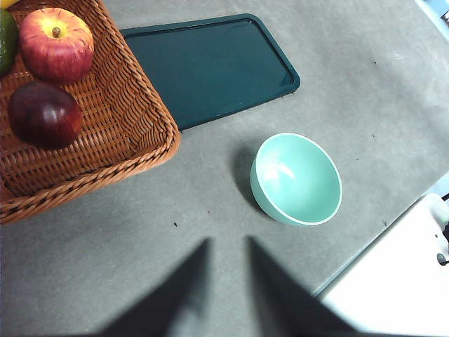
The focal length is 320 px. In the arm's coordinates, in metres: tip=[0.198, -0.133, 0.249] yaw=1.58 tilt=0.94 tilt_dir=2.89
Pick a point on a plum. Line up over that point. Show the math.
Plum: at (43, 114)
Where the gripper would land: (152, 315)
Offset right in the image ~ -0.123 m
Offset up in the image ~ 0.146 m
Image right, in the arm's axes = (cos(yaw), sin(yaw)) = (cos(1.58), sin(1.58)) = (-0.009, 1.000)
Image up, in the arm's axes = (-sin(yaw), cos(yaw)) = (-1.000, -0.009)
Move = offset right * image right + offset up * image up = -0.123 * (-0.009, 1.000) + 0.146 * (-1.000, -0.009) = (-0.145, -0.124) m
Goal = tip + move = (0.198, -0.133) + (-0.145, -0.124) = (0.053, -0.257) m
Distance to move = sqrt((-0.145)**2 + (-0.124)**2) = 0.191 m
Lined up to begin with (within 0.02 m)? 0.191 >= 0.02, so no
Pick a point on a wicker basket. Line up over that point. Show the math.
Wicker basket: at (133, 113)
Where the gripper would land: (152, 315)
Offset right in the image ~ -0.051 m
Offset up in the image ~ 0.197 m
Image right, in the arm's axes = (cos(yaw), sin(yaw)) = (cos(1.58), sin(1.58)) = (-0.009, 1.000)
Image up, in the arm's axes = (-sin(yaw), cos(yaw)) = (-1.000, -0.009)
Move = offset right * image right + offset up * image up = -0.051 * (-0.009, 1.000) + 0.197 * (-1.000, -0.009) = (-0.197, -0.053) m
Goal = tip + move = (0.198, -0.133) + (-0.197, -0.053) = (0.001, -0.186) m
Distance to move = sqrt((-0.197)**2 + (-0.053)**2) = 0.204 m
Lined up to begin with (within 0.02 m)? 0.204 >= 0.02, so no
